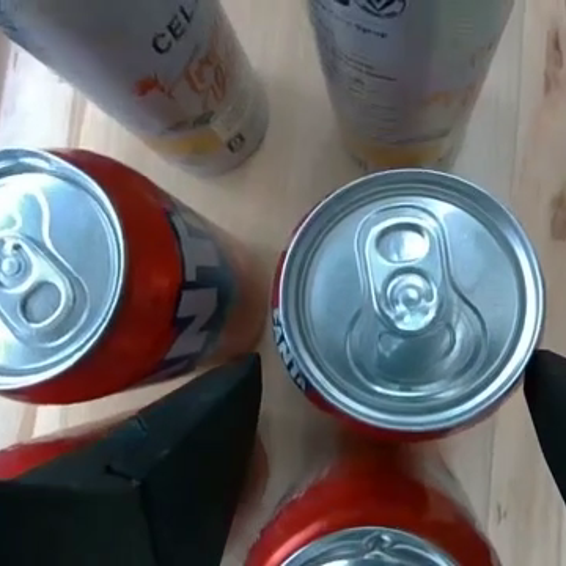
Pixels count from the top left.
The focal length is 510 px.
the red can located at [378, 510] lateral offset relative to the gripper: Left: 0.2 inches
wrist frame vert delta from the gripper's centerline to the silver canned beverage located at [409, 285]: Up: 0.8 inches
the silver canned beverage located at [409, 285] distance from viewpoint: 4.1 inches
